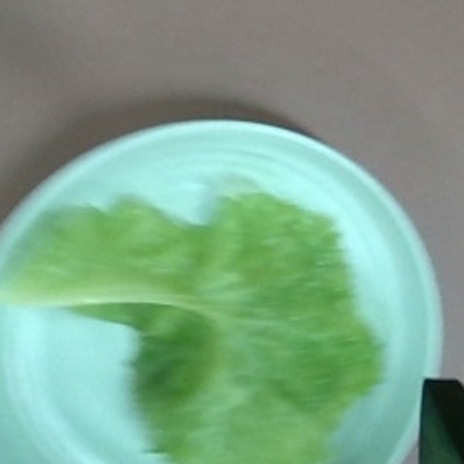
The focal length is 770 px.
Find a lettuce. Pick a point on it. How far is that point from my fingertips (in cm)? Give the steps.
Where the fingertips would meet: at (193, 421), depth ≈ 16.4 cm
Lettuce: at (255, 359), depth ≈ 32.4 cm
Forward = object depth - fingertip depth = 32.4 - 16.4 = 16.0 cm
Right of the fingertips ≈ 1.6 cm
Down from the fingertips ≈ 3.4 cm
Distance = sqrt(forward^2 + right^2 + down^2) = sqrt(16.0^2 + 1.6^2 + 3.4^2) = 16.4 cm
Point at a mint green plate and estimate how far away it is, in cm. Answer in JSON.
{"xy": [60, 451], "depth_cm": 32.3}
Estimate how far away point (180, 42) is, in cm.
32.4
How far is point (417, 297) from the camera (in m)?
0.34
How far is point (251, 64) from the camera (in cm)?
33.2
